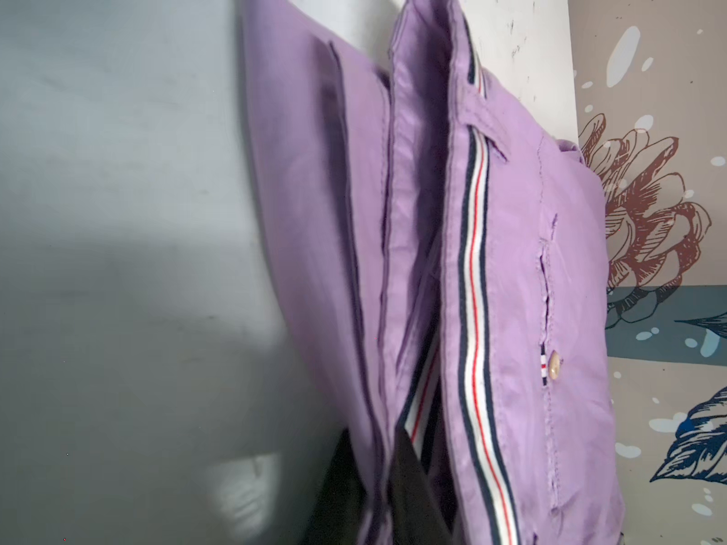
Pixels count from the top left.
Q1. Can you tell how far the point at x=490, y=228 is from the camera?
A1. 10.9 centimeters

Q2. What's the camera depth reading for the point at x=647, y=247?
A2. 37.0 centimeters

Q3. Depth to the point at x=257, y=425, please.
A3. 7.9 centimeters

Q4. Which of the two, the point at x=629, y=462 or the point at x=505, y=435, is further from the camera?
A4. the point at x=629, y=462

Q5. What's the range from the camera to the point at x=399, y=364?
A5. 9.1 centimeters

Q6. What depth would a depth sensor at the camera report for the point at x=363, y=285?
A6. 8.5 centimeters

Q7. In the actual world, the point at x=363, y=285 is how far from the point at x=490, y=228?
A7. 5.5 centimeters

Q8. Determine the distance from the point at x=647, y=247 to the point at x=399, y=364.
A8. 45.1 centimeters

